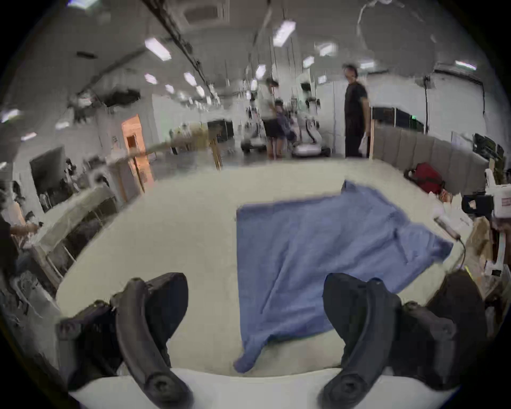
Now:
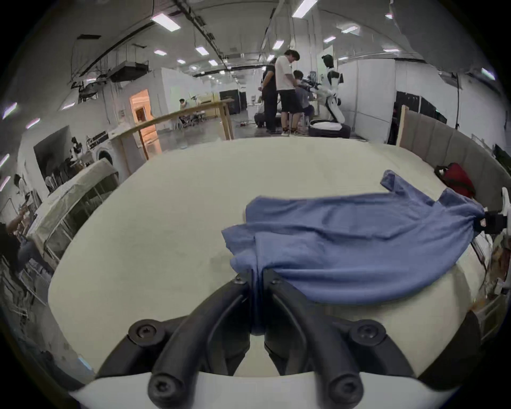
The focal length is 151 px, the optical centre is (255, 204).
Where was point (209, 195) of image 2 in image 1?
[211, 211]
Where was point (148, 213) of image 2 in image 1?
[161, 226]
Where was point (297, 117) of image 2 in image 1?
[281, 142]
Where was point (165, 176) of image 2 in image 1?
[170, 199]
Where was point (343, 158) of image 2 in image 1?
[316, 176]
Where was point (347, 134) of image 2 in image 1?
[328, 155]
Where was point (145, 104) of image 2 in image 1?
[136, 131]
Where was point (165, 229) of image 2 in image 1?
[179, 235]
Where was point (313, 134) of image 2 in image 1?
[295, 157]
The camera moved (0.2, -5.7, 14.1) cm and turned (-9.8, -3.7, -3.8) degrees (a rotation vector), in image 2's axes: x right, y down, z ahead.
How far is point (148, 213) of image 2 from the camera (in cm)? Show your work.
In image 1: (161, 226)
Lens distortion: too large to triangulate
Depth by eye ≈ 39.6 cm
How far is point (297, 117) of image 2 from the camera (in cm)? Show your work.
In image 1: (281, 142)
Lens distortion: too large to triangulate
Depth by eye ≈ 226.8 cm
